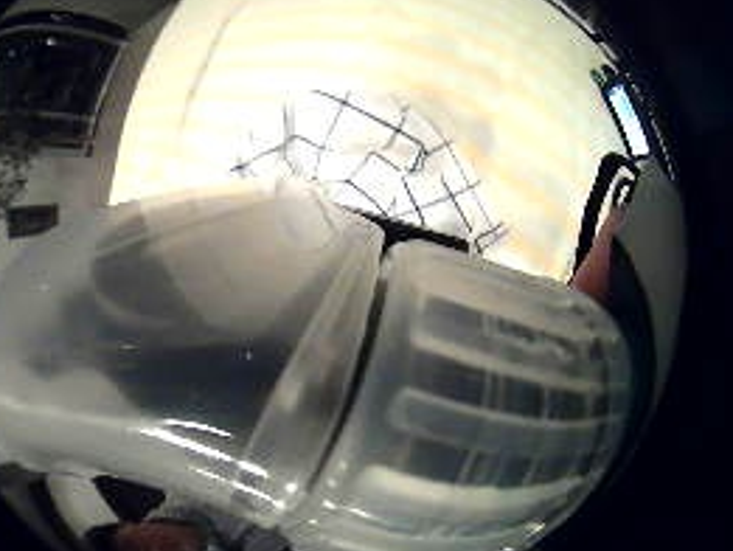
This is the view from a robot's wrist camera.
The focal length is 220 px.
Hey, which is nearer the camera, the spot at pixel (436, 85) or the spot at pixel (161, 113)? Answer in a sentence.

The spot at pixel (436, 85) is in front.

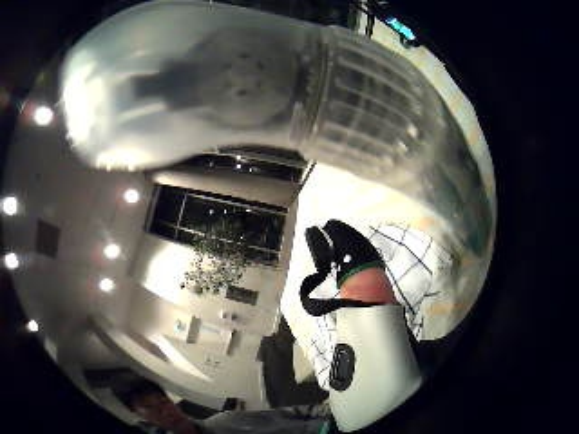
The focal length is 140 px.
Hey, which is nearer the camera, the spot at pixel (203, 322) or the spot at pixel (364, 207)? Answer in a sentence.

The spot at pixel (364, 207) is in front.

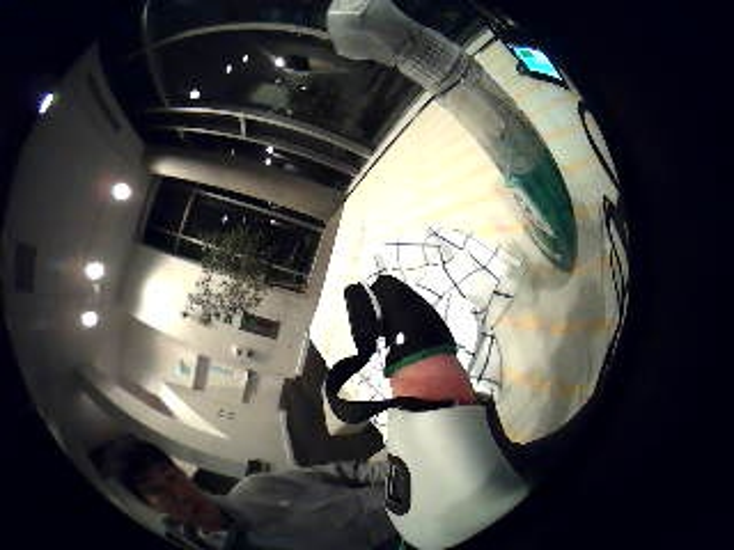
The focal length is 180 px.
Hey, which is nearer the camera, the spot at pixel (379, 221) or the spot at pixel (356, 223)? Answer in a sentence.

The spot at pixel (379, 221) is in front.

